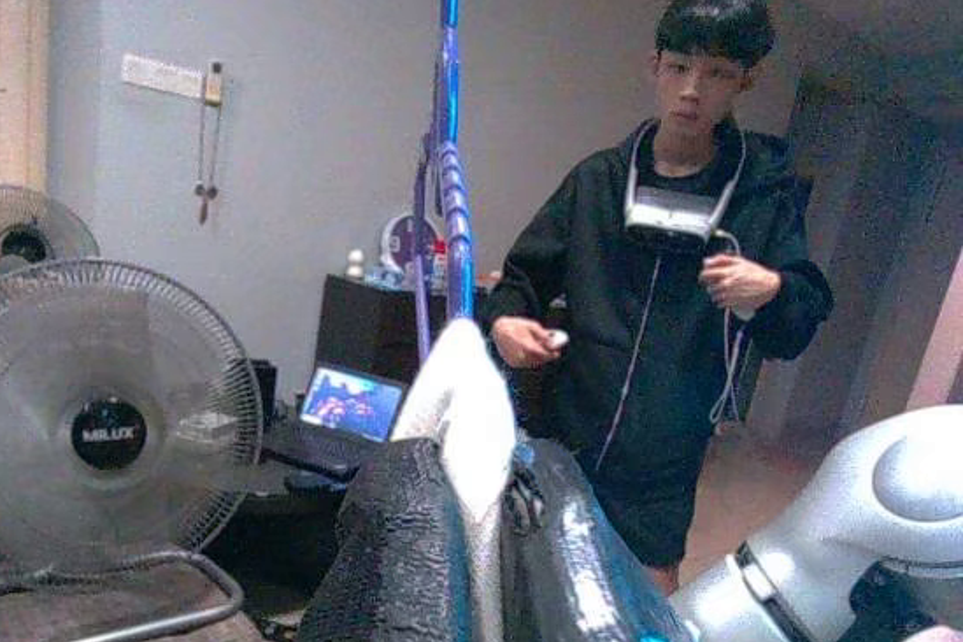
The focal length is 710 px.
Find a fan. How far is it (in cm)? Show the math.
Pixel: (79, 404)
Edges: (79, 260), (79, 570)
Apparent span = 570 − 260 = 310 px
Physical span ≈ 44.2 cm
Distance from the camera = focal length × physical span / apparent span = 710 × 44.2 / 310 = 101.2 cm
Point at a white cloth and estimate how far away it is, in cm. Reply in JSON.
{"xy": [458, 404], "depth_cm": 8.6}
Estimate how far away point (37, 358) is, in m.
0.936
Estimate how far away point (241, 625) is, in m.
1.130
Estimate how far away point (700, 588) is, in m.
0.298
